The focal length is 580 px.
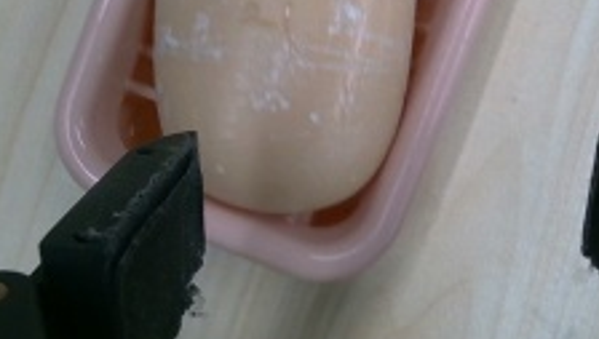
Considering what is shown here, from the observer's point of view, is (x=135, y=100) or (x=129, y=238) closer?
(x=129, y=238)

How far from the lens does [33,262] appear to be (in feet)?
0.572

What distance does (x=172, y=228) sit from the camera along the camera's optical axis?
85mm

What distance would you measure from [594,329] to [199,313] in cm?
11.1

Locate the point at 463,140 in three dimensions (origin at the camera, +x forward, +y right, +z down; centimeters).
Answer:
(15.9, 4.6, -0.8)

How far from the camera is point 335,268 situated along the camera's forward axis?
13.3 centimetres

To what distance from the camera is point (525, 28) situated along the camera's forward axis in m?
0.156

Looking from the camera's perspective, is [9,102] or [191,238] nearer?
[191,238]

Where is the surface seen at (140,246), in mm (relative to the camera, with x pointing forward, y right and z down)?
(75, -20, 10)

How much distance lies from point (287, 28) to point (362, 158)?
0.106 ft

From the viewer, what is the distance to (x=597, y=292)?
158mm

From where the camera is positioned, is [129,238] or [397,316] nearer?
[129,238]

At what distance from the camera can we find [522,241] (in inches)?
6.26

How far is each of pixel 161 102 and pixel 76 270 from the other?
0.067 metres

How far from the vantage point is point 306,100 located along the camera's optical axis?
0.393 ft

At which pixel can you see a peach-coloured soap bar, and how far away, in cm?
(282, 14), 11.9 cm

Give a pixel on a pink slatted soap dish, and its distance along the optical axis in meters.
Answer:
(474,25), 0.128 meters

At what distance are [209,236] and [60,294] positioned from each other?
0.223 ft

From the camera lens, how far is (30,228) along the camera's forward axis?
174 millimetres
